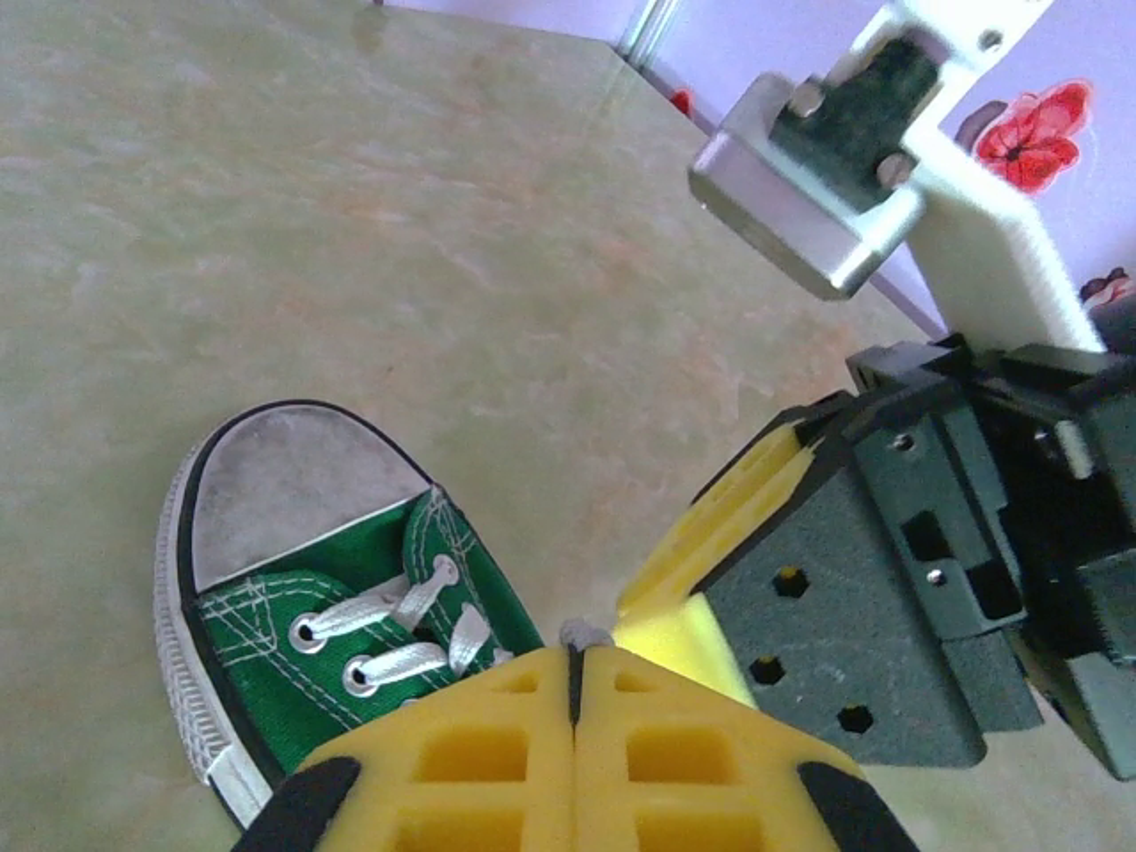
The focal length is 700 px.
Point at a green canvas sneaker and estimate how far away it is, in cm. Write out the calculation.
Pixel: (329, 590)
Endpoints: (162, 669), (446, 495)
Size in the image = √((446 - 162)² + (669 - 495)²) = 333 px
Physical size ≈ 8.6 cm
Distance from the camera = focal length · physical size / size in the image = 700 · 8.6 / 333 = 18.1 cm
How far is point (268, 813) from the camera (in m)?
0.056
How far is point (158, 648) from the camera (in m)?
0.173
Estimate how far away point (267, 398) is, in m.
0.254
